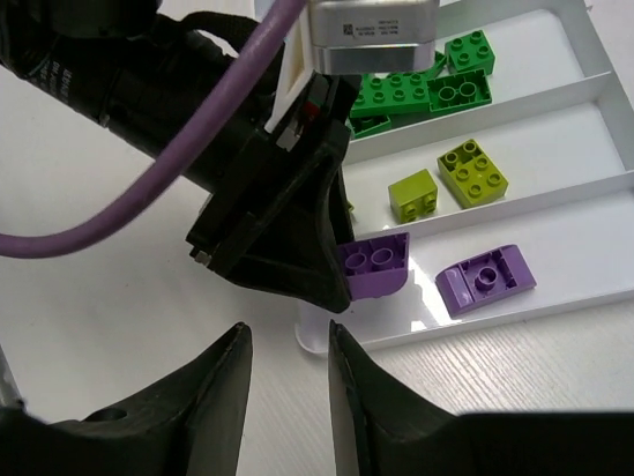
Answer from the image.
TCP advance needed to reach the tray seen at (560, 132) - 236 millimetres
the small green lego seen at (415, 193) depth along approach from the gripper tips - 182 millimetres
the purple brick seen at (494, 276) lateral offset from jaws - right: 136 millimetres
